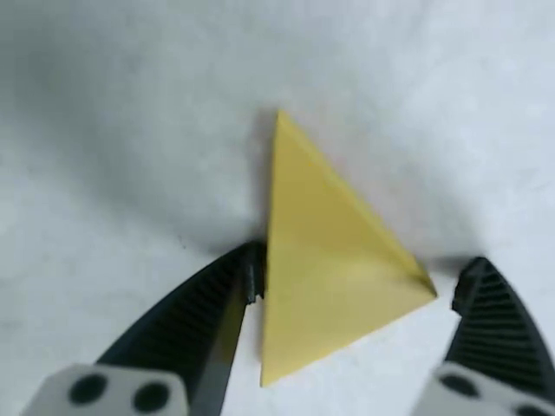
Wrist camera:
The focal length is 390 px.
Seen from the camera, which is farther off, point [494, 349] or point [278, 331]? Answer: point [278, 331]
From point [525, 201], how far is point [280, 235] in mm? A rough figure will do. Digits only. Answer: 70
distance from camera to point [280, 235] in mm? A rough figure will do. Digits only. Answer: 122
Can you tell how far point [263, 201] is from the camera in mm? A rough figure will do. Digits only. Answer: 118
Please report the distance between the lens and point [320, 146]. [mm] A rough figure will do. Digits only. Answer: 107
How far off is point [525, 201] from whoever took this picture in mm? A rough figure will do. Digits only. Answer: 108
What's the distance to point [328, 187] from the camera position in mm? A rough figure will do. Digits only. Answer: 114
